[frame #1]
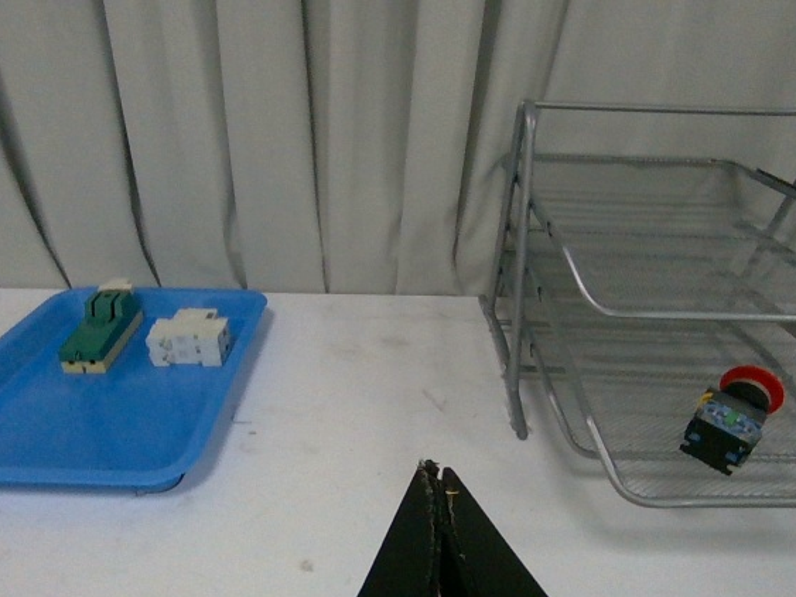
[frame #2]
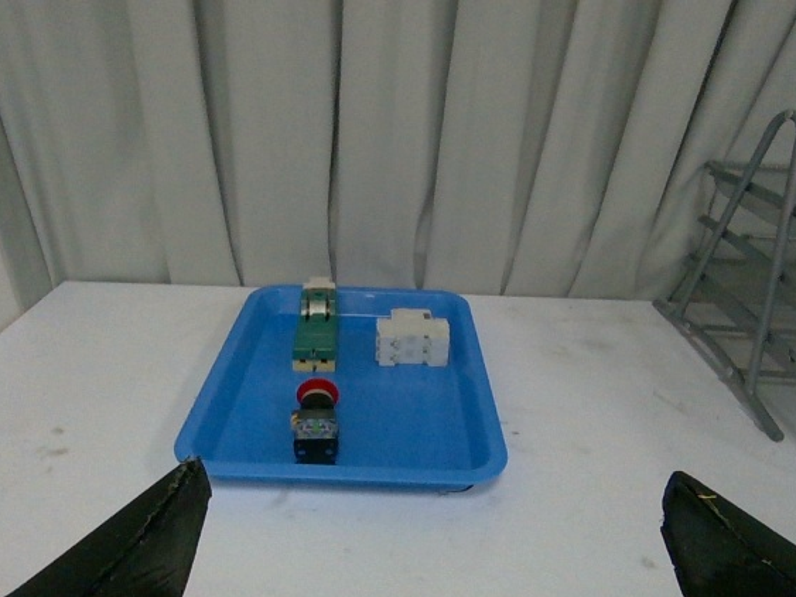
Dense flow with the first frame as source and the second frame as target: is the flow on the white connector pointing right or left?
right
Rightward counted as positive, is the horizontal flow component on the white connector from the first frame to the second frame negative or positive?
positive
